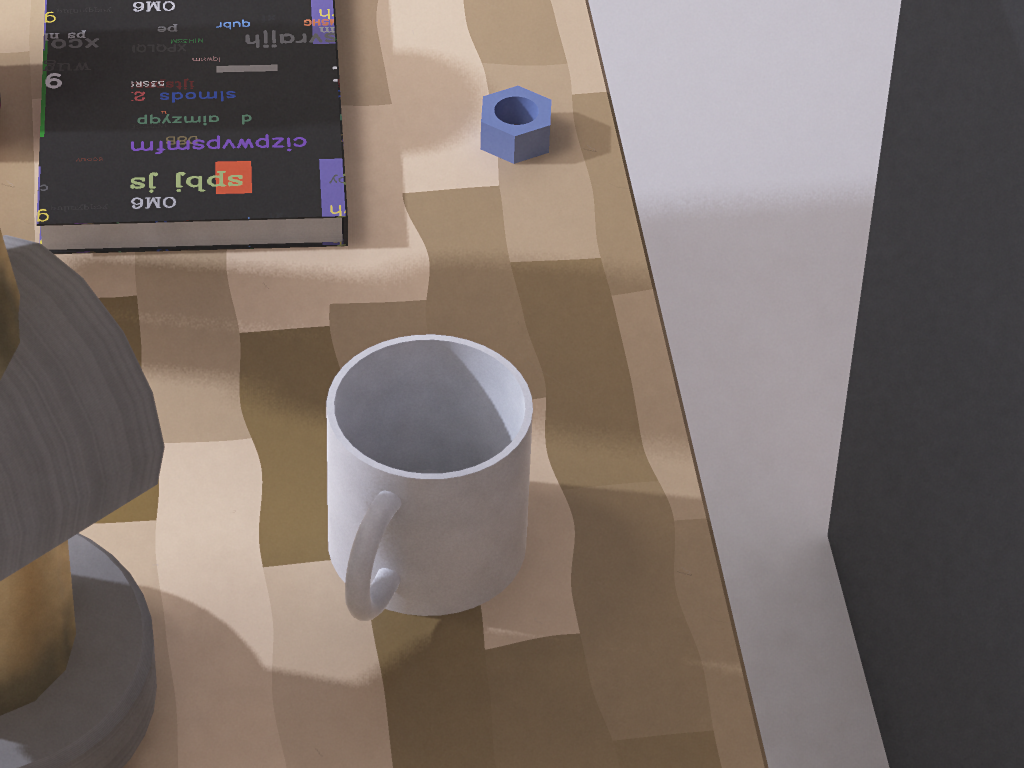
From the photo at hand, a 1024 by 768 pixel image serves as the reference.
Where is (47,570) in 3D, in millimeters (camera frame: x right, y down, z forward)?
(-172, 69, 1249)

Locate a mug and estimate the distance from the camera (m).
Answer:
(421, 516), 1.326 m

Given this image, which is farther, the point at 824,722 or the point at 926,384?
the point at 824,722

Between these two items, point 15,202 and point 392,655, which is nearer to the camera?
point 392,655

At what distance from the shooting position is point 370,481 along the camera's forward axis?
1322 mm

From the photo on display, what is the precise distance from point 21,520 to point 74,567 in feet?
0.455

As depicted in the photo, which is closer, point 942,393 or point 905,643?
point 942,393

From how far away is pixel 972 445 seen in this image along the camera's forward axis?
207.1cm

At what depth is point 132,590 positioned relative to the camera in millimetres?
1325

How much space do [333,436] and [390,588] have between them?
2.62 inches

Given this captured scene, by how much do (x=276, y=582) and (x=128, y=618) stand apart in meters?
0.083

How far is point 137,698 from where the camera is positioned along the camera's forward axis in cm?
129.1

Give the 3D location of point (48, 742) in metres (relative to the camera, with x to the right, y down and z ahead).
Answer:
(-0.174, 0.134, 1.268)

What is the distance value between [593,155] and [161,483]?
0.938ft

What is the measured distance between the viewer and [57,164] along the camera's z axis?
153.2 cm

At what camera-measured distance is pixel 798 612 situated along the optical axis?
2470 millimetres

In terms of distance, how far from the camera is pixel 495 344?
148.2cm

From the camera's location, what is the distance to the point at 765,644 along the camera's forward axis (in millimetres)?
2446
